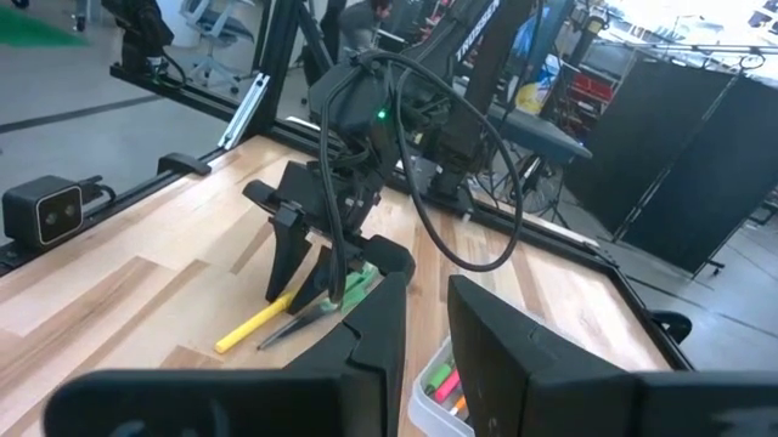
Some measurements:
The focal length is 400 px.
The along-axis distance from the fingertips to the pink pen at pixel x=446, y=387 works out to 0.188m.
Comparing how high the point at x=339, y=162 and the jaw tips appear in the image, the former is higher.
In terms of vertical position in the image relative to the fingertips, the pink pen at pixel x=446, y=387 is further down.
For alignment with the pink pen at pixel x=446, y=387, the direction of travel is right.
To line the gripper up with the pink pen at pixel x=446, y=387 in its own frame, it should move 0.040m to the right and 0.214m down.
